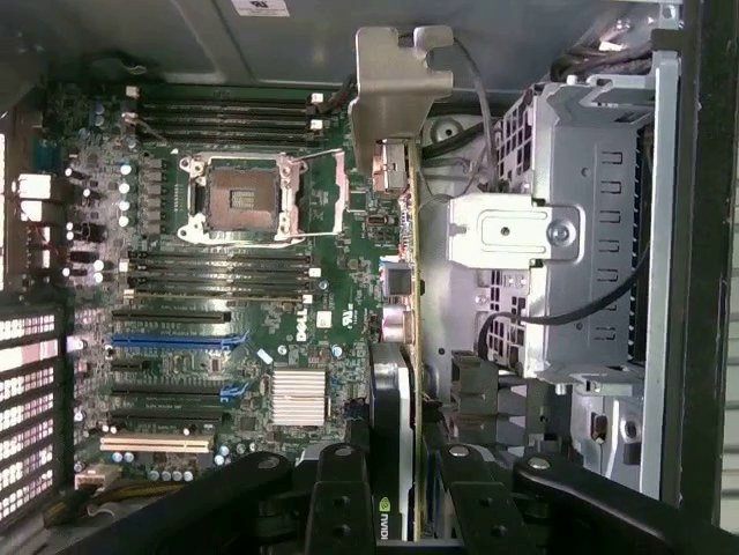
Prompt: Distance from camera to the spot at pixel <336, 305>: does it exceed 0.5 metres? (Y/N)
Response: N

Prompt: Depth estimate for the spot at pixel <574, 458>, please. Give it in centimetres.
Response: 28.8 centimetres

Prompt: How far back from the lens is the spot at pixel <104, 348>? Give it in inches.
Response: 14.5 inches

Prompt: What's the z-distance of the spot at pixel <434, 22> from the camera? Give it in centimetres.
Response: 26.9 centimetres

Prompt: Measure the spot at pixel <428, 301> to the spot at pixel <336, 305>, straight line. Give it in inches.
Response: 3.1 inches

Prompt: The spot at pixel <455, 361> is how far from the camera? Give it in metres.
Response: 0.318 metres

